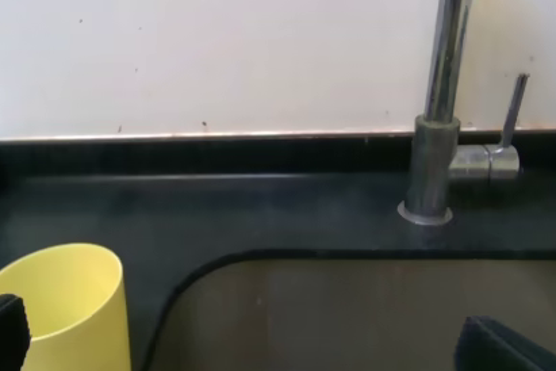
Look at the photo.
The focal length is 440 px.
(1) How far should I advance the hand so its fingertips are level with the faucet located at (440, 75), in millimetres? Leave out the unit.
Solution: 316
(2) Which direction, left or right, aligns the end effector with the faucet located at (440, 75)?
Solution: right
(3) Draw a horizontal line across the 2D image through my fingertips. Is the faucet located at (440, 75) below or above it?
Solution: above
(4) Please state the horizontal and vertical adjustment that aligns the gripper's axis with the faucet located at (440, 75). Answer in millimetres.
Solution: right 168; down 31
